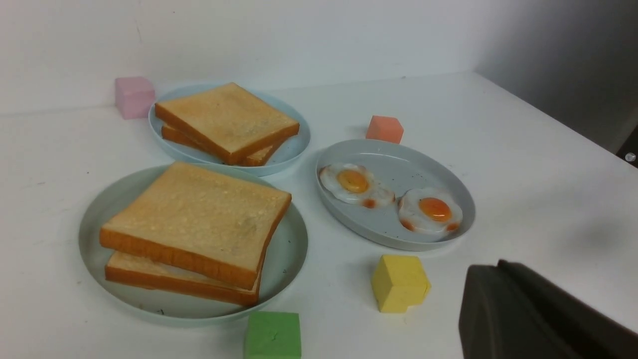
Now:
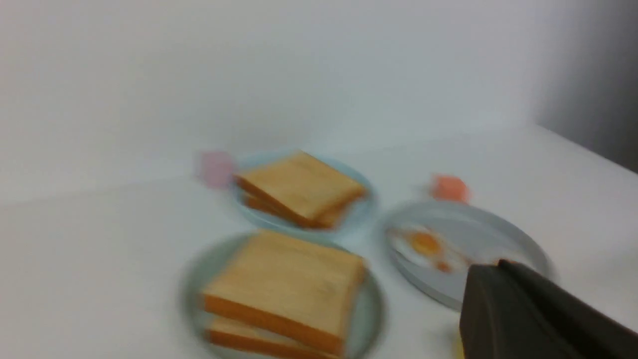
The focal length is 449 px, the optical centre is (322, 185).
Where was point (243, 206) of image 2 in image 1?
[163, 139]
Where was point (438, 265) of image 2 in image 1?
[365, 202]
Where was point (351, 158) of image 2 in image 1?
[286, 94]
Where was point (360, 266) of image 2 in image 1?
[285, 202]
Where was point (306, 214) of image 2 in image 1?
[232, 149]
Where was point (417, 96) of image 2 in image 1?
[358, 31]
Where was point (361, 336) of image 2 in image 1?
[282, 272]
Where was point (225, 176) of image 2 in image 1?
[145, 106]
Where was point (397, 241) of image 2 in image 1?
[326, 179]
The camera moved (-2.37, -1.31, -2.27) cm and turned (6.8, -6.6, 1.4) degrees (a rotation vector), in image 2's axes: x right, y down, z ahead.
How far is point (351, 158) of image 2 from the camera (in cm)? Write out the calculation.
In image 1: (286, 94)
Lens distortion: small
Corrected for the turn = (286, 94) rotated by (-6.8, 6.6, -1.4) degrees = (337, 149)
Parallax in x = 337 - 351 = -14 px
Pixels from centre = 337 - 322 = 15 px
Depth = (focal length * move right - pixels from centre * move ahead) / parallax = (449 * (-2.37) - 15 * (-2.27)) / (-14) = (-1064.13 - (-34.05)) / (-14) = -1030.08 / (-14) = 73.6 cm
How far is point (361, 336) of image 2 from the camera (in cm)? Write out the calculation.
In image 1: (282, 272)
Lens distortion: small
Corrected for the turn = (282, 272) rotated by (-6.8, 6.6, -1.4) degrees = (336, 329)
Parallax in x = 336 - 361 = -25 px
Pixels from centre = 336 - 322 = 14 px
Depth = (focal length * move right - pixels from centre * move ahead) / parallax = (449 * (-2.37) - 14 * (-2.27)) / (-25) = (-1064.13 - (-31.78)) / (-25) = -1032.35 / (-25) = 41.3 cm
